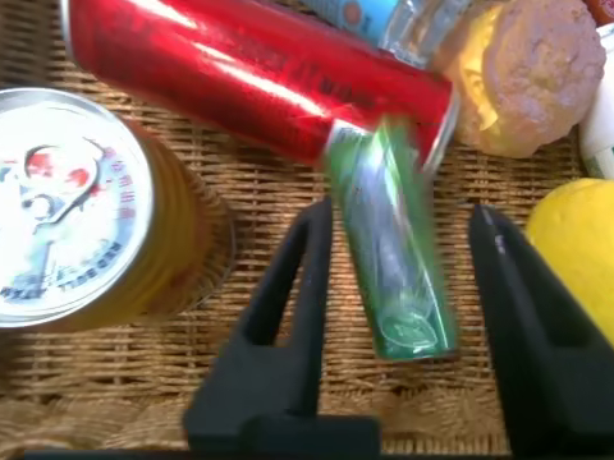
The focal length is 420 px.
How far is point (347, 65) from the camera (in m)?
0.160
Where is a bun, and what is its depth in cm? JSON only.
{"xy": [532, 70], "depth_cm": 17.4}
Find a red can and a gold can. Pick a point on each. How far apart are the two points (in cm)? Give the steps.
Red can: pixel (251, 77), depth ≈ 15.4 cm
Gold can: pixel (72, 211), depth ≈ 10.3 cm
Offset across the image ≈ 6.1 cm
Depth offset = 15.4 − 10.3 = 5.1 cm
Distance = √(offset across the image² + depth offset²) = √(6.1² + 5.1²) = 8.0 cm
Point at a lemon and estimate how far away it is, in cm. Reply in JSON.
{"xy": [609, 262], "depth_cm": 15.9}
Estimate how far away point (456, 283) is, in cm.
21.6
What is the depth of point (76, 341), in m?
0.183
